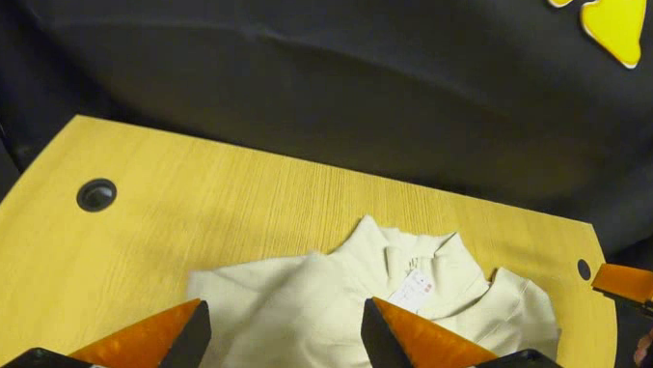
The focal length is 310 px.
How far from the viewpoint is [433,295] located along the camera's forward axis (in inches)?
13.71

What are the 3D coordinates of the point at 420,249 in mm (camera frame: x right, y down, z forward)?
(126, 98, 390)

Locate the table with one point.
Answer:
(219, 201)

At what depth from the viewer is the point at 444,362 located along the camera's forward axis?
0.078 m

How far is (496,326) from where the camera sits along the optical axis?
320 mm

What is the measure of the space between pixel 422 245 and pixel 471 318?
5.16 inches

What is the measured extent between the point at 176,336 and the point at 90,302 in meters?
0.249

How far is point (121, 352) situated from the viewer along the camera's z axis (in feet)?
0.225

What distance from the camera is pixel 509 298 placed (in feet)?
1.150

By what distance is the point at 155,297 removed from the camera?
0.861 feet

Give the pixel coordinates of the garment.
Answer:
(297, 355)

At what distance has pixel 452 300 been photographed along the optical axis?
347 mm

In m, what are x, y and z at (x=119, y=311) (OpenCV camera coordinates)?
(-0.207, 0.150, 0.237)

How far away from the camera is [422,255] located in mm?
385

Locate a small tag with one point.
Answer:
(417, 291)
